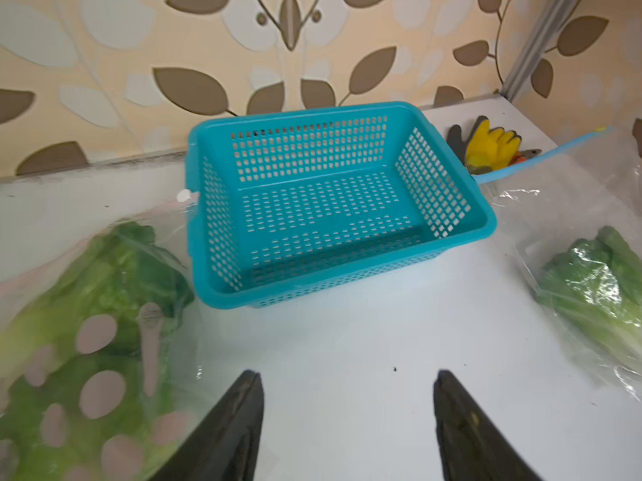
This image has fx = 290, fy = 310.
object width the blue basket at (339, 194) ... 35 centimeters.
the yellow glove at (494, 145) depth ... 57 centimeters.
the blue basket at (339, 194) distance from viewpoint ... 48 centimeters.
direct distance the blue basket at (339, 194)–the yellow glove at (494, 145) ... 33 centimeters.
